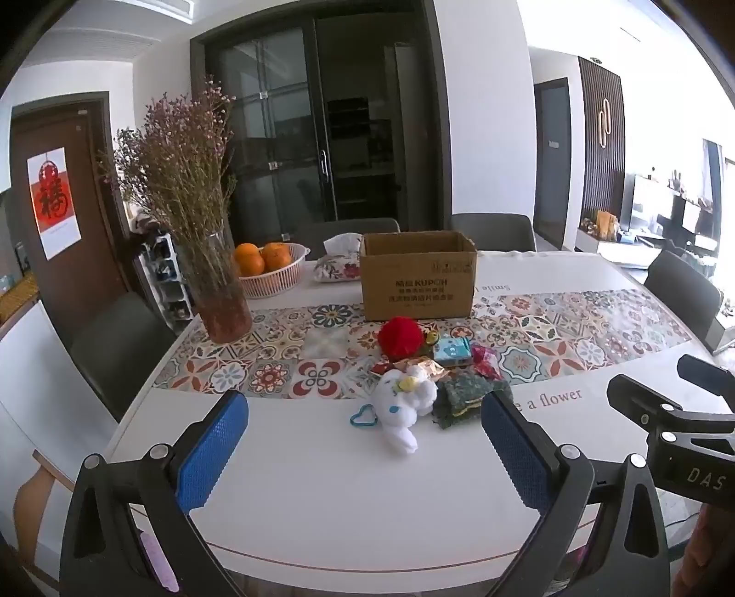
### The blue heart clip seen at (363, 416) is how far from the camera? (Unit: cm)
40.9 centimeters

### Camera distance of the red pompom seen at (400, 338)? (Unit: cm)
46.1 centimeters

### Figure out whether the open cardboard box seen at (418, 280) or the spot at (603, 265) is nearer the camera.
the open cardboard box seen at (418, 280)

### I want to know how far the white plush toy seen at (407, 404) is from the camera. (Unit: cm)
36.3 centimeters

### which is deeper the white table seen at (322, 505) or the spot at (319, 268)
the spot at (319, 268)

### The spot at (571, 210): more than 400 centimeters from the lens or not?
no

